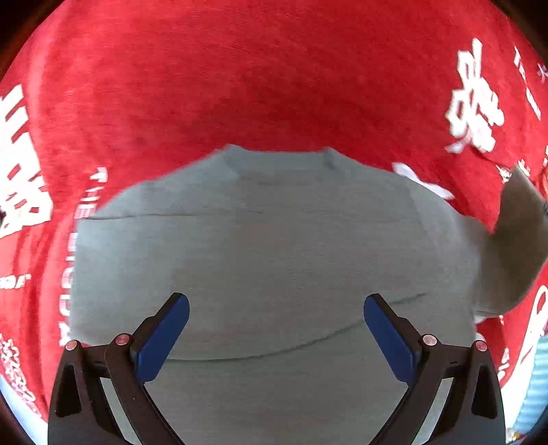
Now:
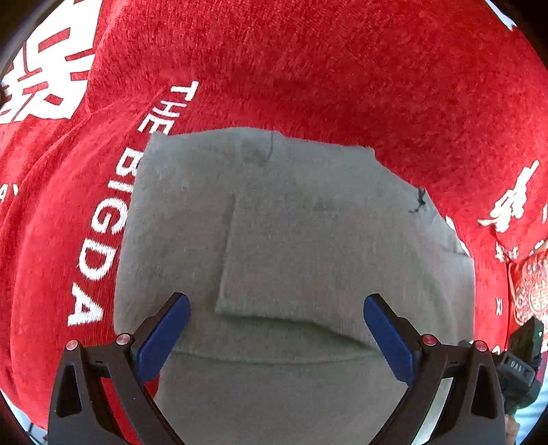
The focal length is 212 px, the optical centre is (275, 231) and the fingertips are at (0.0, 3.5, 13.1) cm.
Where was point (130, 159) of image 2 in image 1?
[74, 239]
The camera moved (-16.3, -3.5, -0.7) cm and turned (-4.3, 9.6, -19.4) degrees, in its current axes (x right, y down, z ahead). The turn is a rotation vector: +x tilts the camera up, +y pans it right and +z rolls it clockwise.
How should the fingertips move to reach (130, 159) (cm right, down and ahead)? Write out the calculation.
Same point in image 1: (74, 239)
Lens distortion: too large to triangulate
Depth ≈ 15.0 cm
Right of the camera ≈ -13.1 cm
Down from the camera ≈ -6.5 cm
Offset = (right, down, depth) − fingertips = (-13.1, -6.5, 15.0) − (0.0, 3.5, 13.1) = (-13.1, -10.0, 1.9) cm
If I closed now, would that point be between the fingertips? no
